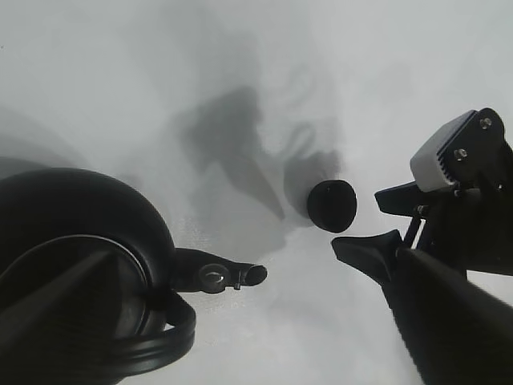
depth reading for the teacup	378 millimeters
the teacup aperture needed	49 millimeters
